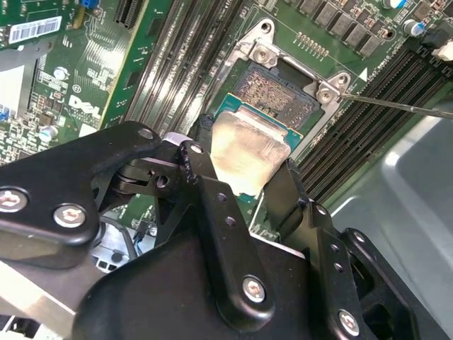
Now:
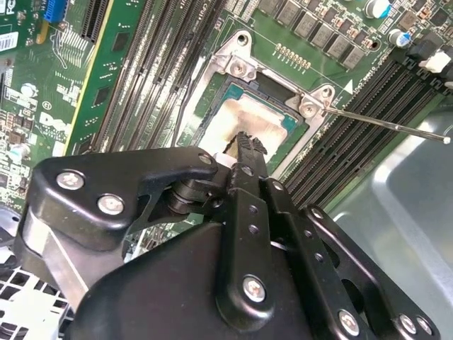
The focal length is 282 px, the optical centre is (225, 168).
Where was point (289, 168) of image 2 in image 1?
[304, 153]
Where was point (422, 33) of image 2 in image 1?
[436, 23]
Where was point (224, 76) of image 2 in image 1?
[247, 63]
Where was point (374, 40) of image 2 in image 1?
[389, 30]
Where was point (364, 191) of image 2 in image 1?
[374, 176]
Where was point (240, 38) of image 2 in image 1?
[263, 26]
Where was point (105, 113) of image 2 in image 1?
[132, 96]
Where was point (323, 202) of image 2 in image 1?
[335, 186]
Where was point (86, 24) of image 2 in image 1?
[121, 10]
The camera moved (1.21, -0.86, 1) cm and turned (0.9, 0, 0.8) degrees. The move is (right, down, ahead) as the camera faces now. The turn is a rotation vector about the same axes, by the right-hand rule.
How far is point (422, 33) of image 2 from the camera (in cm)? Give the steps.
In image 1: (436, 23)
Lens distortion: small
Corrected for the turn = (436, 23) rotated by (-0.9, 0, -0.8) degrees = (432, 26)
Parallax in x = 432 − 422 = 10 px
Pixels from centre = 432 − 225 = 207 px
Depth = (focal length × move right − pixels from centre × move ahead) ÷ parallax = (282 × 1.21 − 207 × 1) ÷ 10 = (341.22 − 207) ÷ 10 = 134.22 ÷ 10 = 13.4 cm
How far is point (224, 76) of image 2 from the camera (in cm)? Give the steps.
In image 1: (247, 63)
Lens distortion: small
Corrected for the turn = (247, 63) rotated by (-0.9, 0, -0.8) degrees = (245, 68)
Parallax in x = 245 − 224 = 21 px
Pixels from centre = 245 − 225 = 20 px
Depth = (focal length × move right − pixels from centre × move ahead) ÷ parallax = (282 × 1.21 − 20 × 1) ÷ 21 = (341.22 − 20) ÷ 21 = 321.22 ÷ 21 = 15.3 cm
